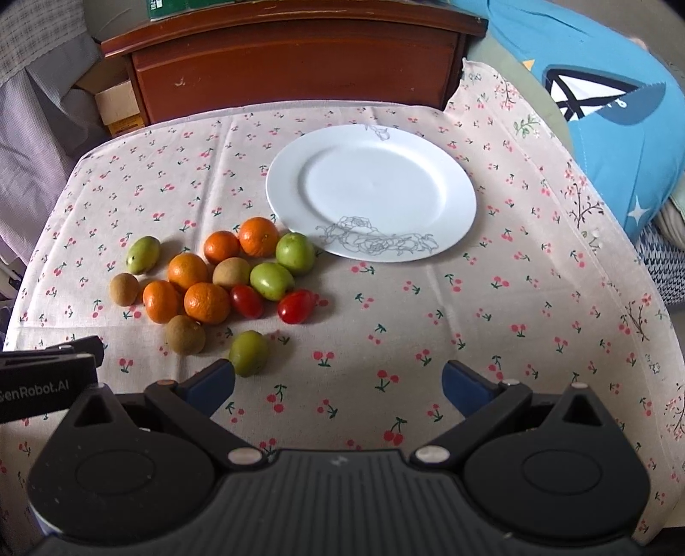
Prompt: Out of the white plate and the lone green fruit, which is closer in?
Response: Should be the lone green fruit.

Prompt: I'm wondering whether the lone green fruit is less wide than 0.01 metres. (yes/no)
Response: no

